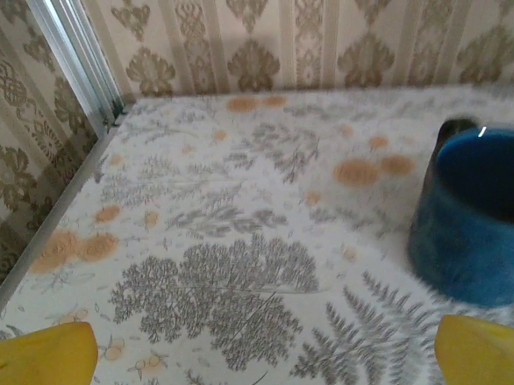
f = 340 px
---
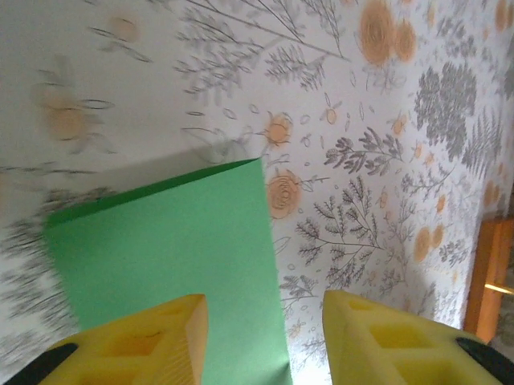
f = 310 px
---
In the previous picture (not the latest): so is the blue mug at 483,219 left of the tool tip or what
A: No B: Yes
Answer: A
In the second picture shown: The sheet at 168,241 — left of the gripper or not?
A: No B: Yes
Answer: B
